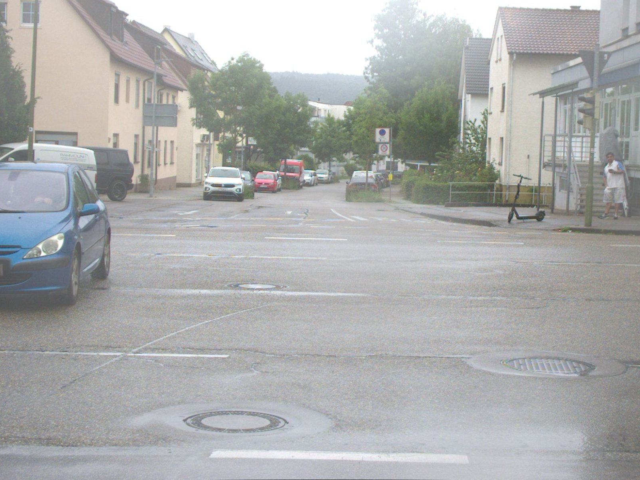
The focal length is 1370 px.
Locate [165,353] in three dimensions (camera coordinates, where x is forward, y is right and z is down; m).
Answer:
(11.93, -1.34, 0.98)

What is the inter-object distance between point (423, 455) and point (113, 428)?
2.07 metres

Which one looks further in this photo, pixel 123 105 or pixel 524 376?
pixel 123 105

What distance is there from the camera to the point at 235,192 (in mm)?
61801

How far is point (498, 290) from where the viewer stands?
1697cm

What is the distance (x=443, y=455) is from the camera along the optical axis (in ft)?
27.3

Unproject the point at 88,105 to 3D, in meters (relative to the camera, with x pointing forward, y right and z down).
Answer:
(61.53, -10.40, -6.02)

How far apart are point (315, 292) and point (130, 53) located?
152 ft

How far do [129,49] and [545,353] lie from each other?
5282 centimetres

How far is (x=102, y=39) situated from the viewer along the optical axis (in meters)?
61.4

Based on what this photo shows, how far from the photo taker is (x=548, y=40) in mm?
69889

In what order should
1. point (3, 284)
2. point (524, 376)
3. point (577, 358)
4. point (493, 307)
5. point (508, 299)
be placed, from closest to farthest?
point (524, 376), point (577, 358), point (3, 284), point (493, 307), point (508, 299)

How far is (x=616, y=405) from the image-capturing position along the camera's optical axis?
9902 millimetres

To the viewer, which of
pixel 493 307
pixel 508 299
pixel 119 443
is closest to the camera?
pixel 119 443

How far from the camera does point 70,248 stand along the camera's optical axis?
1466 centimetres

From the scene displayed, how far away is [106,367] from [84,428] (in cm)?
217

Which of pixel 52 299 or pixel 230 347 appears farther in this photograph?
pixel 52 299

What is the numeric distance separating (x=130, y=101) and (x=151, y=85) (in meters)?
7.22

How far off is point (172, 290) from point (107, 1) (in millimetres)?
50113

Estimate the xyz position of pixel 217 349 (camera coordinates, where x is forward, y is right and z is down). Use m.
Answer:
(12.19, -0.92, 0.96)

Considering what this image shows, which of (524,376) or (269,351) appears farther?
(269,351)

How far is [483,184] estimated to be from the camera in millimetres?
70497

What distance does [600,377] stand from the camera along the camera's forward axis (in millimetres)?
11073
